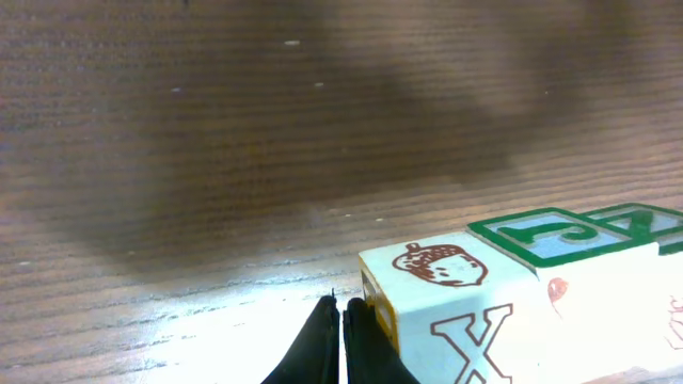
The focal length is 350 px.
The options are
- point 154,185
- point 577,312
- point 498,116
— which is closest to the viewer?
point 577,312

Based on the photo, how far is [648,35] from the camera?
0.563ft

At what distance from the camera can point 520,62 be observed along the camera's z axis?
0.503 ft

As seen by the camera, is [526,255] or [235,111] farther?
[235,111]

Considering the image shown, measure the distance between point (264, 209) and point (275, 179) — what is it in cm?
1.2

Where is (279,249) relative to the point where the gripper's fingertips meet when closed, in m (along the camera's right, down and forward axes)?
(-0.024, -0.012, 0.037)

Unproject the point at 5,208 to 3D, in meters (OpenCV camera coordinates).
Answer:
(-0.107, 0.005, 0.109)

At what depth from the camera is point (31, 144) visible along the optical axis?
10.9 centimetres

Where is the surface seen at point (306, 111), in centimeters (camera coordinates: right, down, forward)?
(-1.4, -3.1, 13.0)

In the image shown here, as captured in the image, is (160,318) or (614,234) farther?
(160,318)

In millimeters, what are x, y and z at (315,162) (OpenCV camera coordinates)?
(-11, -12, 133)

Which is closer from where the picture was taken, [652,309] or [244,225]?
[652,309]

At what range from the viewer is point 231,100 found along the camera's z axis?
0.123 metres

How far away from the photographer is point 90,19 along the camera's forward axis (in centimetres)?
11.0

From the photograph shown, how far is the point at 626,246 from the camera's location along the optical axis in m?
0.084

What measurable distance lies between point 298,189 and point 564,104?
13.1 cm

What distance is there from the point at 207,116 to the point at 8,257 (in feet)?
0.252

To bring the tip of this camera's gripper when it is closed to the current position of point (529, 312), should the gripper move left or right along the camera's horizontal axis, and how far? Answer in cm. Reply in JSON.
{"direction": "right", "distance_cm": 4.3}

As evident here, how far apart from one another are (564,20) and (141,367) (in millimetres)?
227

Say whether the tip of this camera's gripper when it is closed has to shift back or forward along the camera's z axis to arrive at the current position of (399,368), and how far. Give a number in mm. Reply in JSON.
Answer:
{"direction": "back", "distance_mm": 37}

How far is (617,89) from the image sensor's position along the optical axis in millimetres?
169

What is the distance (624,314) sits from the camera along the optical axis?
85 millimetres

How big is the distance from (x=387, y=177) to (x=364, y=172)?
0.010m

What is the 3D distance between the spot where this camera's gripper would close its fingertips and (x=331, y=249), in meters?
0.044

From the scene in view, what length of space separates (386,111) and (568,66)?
94 mm

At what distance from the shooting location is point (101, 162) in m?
0.114

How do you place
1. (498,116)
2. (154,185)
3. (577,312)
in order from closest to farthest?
(577,312) < (154,185) < (498,116)
